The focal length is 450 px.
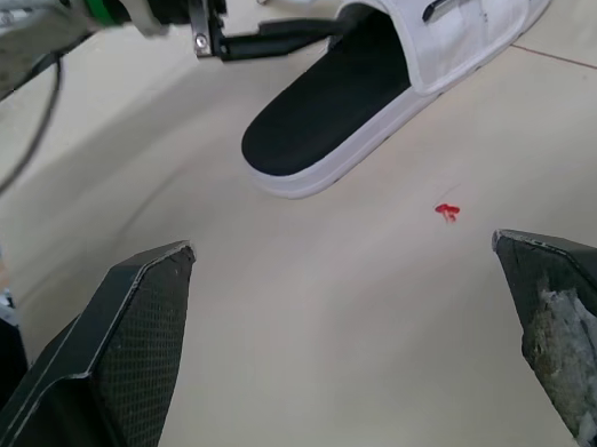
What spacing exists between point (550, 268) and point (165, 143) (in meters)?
0.355

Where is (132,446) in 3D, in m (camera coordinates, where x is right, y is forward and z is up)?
(-0.025, 0.067, -0.034)

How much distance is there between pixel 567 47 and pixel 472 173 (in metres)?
0.116

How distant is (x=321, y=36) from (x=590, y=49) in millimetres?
168

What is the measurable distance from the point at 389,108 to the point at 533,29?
0.410 feet

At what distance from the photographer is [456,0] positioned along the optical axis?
0.269 metres

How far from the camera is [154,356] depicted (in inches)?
3.02

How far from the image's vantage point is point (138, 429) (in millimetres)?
69

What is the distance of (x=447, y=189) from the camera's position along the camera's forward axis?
247 mm

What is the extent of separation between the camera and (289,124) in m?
0.296

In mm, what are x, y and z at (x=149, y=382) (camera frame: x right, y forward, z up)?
(-25, 74, -26)

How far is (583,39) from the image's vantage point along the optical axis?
10.96 inches

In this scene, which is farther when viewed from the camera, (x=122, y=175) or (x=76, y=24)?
(x=122, y=175)

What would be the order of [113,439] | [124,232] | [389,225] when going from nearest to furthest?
[113,439] → [389,225] → [124,232]

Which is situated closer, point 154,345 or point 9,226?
point 154,345

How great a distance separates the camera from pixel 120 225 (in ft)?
1.125

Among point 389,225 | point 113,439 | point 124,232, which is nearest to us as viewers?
point 113,439

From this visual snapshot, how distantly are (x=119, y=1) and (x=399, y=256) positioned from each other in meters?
0.199

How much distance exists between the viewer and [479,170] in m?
0.247

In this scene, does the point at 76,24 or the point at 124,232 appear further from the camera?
the point at 124,232

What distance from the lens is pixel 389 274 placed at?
22.9cm

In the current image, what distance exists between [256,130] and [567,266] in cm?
25.4

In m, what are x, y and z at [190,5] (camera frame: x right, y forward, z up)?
(-0.061, 0.249, 0.122)
